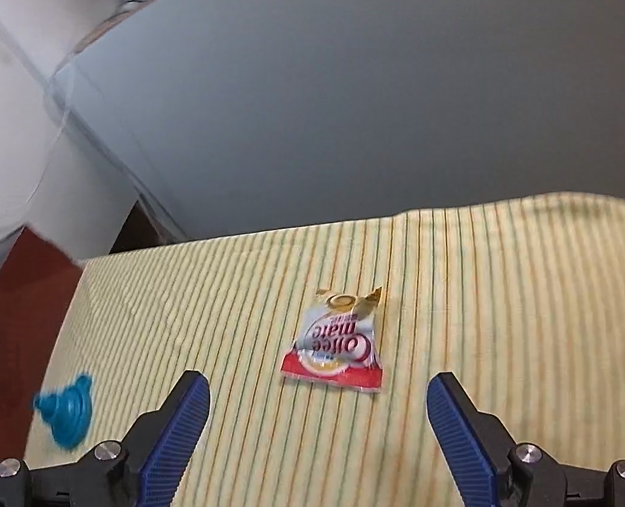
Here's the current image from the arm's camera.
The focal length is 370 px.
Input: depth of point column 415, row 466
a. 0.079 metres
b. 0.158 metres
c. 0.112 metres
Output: b
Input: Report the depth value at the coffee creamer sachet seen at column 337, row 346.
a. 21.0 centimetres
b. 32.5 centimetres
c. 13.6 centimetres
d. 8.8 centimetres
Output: a
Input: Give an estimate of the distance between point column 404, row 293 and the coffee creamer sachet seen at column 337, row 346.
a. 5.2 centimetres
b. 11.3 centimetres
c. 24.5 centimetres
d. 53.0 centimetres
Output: a
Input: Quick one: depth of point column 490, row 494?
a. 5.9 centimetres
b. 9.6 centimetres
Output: a
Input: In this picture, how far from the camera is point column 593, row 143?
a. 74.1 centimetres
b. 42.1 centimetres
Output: b
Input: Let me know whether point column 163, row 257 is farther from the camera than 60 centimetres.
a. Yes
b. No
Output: b
